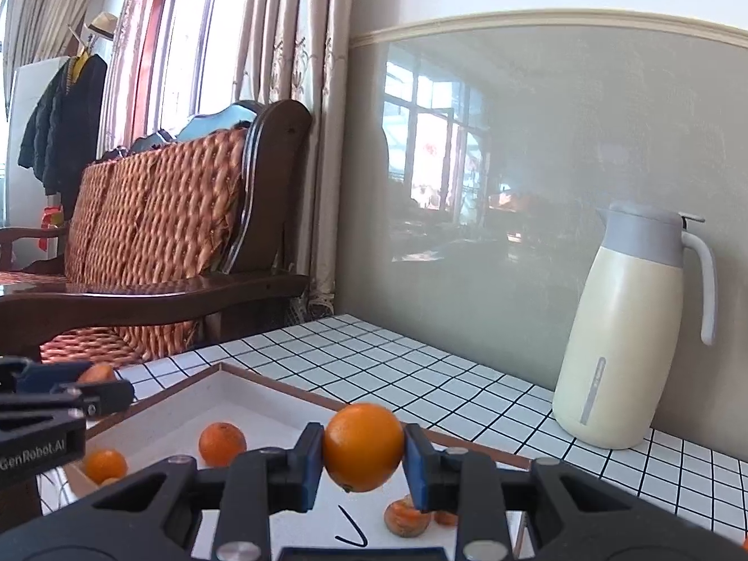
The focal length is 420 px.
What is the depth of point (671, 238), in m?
0.343
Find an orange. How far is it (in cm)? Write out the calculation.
Location: (364, 447)
Edge pixels: (363, 402), (363, 491)
Apparent span = 491 - 402 = 89 px
Actual span: about 2.9 cm
Distance = focal length * actual span / apparent span = 420 * 2.9 / 89 = 13.7 cm
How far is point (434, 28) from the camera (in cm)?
59.5
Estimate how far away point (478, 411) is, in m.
0.495
